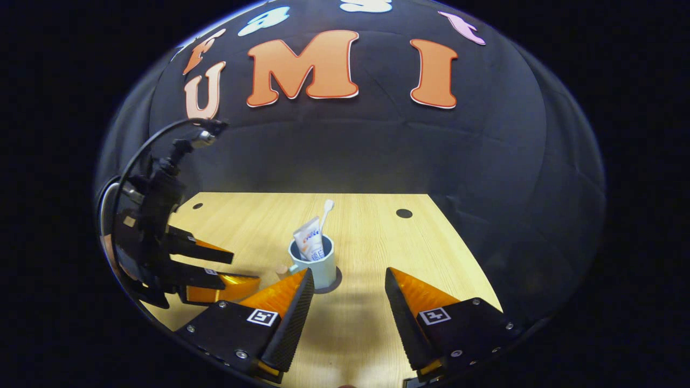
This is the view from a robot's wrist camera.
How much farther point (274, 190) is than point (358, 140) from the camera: 14 cm.
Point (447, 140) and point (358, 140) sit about 32 cm from each other.
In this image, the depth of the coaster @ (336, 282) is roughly 30 cm.
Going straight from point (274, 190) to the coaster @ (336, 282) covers 53 cm.
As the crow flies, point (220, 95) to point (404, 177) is 84 cm.
